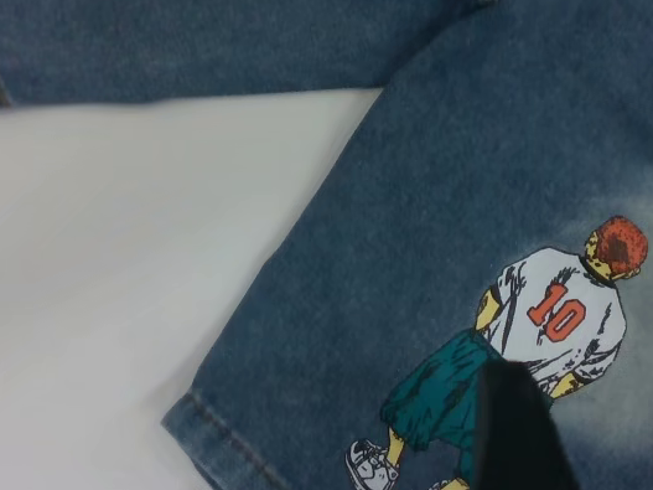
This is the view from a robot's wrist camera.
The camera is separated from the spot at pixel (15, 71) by 35.1 cm.
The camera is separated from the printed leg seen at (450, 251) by 33.5 cm.
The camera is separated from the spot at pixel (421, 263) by 33.3 cm.
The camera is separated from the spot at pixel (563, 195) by 34.1 cm.
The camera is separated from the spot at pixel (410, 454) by 32.5 cm.
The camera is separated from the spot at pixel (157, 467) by 32.9 cm.
